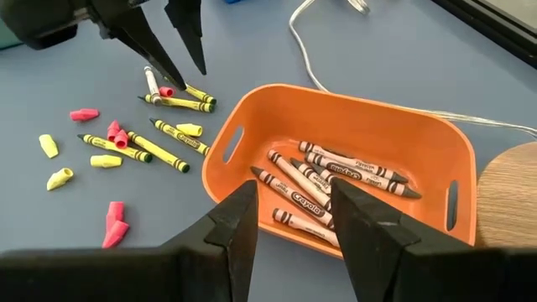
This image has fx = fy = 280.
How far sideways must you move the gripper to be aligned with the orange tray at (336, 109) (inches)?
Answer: Right 1.6 inches.
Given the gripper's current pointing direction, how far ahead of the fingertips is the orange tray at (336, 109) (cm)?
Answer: Approx. 11.0 centimeters.
